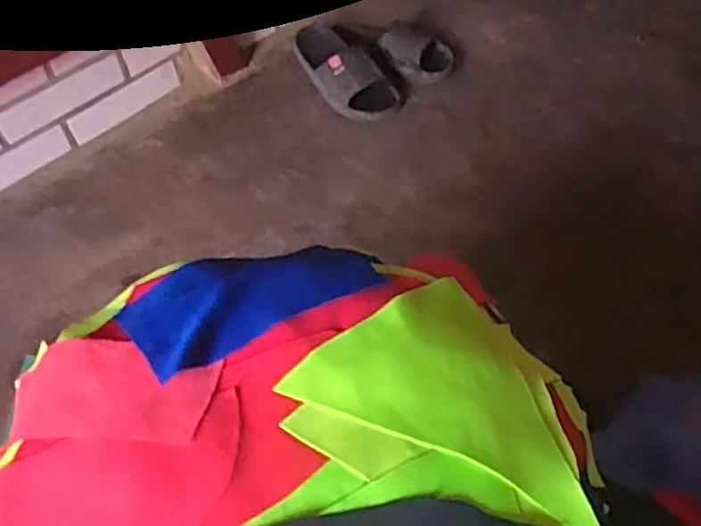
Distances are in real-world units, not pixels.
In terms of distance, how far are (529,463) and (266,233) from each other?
761mm

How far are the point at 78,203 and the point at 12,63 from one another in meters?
0.23

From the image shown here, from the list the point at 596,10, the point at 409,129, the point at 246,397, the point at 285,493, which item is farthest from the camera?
the point at 596,10

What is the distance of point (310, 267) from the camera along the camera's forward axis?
1.492ft

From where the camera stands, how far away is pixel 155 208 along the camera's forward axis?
1.16m

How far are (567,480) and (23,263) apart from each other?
930 millimetres

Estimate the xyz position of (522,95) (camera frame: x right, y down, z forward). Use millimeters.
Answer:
(345, -336, 1401)

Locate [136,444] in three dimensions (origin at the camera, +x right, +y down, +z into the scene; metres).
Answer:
(-0.113, 0.096, 0.368)

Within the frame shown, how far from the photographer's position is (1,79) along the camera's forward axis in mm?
1073

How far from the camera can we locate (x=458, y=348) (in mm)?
414

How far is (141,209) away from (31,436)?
805 millimetres

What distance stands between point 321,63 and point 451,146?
28.8 centimetres

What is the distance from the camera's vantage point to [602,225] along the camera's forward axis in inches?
44.77

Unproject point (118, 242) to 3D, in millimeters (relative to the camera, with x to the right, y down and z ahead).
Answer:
(-369, -33, 1107)

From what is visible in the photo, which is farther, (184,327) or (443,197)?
(443,197)

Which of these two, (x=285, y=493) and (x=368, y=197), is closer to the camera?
(x=285, y=493)

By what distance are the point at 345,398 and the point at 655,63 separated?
141.1 cm

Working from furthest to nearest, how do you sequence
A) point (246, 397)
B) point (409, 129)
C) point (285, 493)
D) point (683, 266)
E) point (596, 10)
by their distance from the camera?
point (596, 10)
point (409, 129)
point (683, 266)
point (246, 397)
point (285, 493)

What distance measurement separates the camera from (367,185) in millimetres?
1181

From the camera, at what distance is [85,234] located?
1106 mm

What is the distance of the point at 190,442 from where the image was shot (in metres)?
0.37

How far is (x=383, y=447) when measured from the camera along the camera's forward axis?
36.1cm

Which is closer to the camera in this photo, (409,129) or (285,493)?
(285,493)
